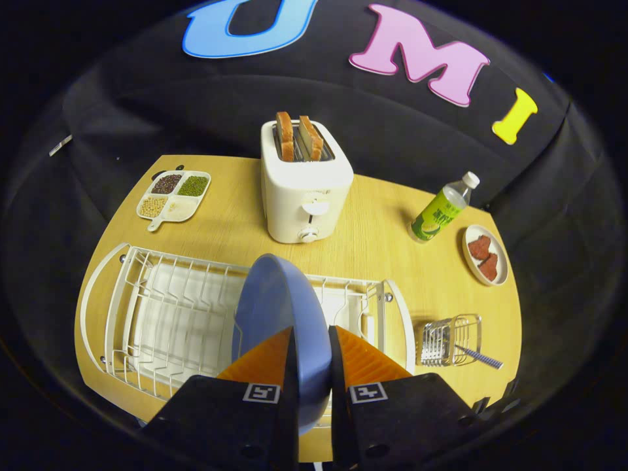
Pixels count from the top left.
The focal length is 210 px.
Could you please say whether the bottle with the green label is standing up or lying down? Standing upright
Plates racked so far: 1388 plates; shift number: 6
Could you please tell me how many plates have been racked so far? 1388 plates
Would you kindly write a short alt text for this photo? A gripper holds a blue plate over a white dish rack on a wooden table.
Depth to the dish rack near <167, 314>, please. 0.255m
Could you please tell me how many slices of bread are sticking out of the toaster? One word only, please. Two
